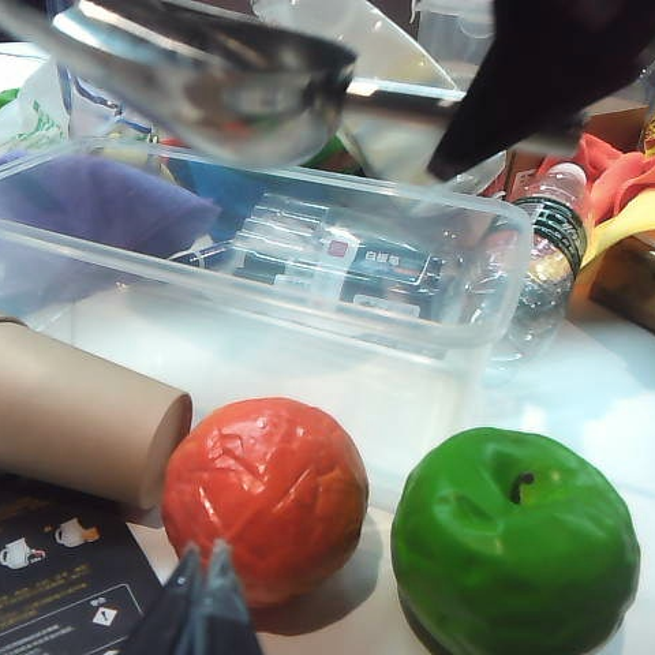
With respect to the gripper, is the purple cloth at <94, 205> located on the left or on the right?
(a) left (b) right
(a) left
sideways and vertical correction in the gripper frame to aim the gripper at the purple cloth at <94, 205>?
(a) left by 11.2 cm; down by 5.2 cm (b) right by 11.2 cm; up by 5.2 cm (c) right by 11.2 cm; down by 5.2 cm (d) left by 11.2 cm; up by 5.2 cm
(a) left by 11.2 cm; down by 5.2 cm
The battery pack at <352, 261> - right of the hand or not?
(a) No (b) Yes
(b) Yes
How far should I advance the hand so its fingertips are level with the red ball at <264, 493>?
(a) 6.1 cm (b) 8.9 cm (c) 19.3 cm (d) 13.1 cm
(b) 8.9 cm
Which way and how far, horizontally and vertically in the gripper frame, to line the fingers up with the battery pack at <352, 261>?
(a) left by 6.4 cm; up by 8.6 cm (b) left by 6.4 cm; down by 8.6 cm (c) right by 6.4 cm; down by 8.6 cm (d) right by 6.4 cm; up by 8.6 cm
(c) right by 6.4 cm; down by 8.6 cm
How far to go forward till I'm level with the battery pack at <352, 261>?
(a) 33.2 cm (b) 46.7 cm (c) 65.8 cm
(a) 33.2 cm
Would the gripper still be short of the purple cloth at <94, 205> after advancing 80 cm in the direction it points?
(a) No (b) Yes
(a) No
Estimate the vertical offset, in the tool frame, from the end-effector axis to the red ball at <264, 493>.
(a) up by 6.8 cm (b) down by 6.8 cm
(b) down by 6.8 cm
